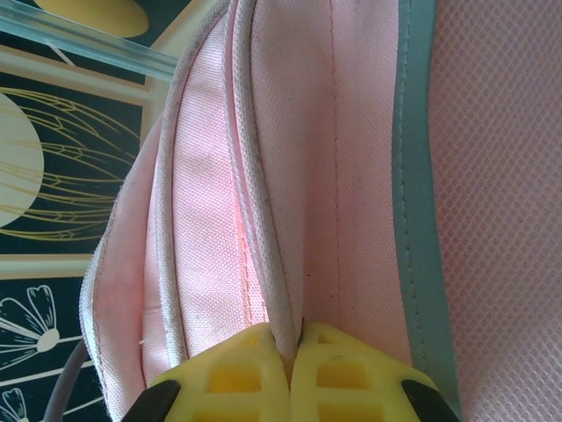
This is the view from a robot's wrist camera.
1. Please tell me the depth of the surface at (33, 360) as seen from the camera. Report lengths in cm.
60.8 cm.
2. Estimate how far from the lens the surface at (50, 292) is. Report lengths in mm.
622 mm.
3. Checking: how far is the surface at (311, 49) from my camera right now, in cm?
9.5 cm.
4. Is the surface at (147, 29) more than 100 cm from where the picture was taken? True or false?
False.
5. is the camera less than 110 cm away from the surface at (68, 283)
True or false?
True.
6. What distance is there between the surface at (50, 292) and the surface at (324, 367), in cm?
70.6 cm.
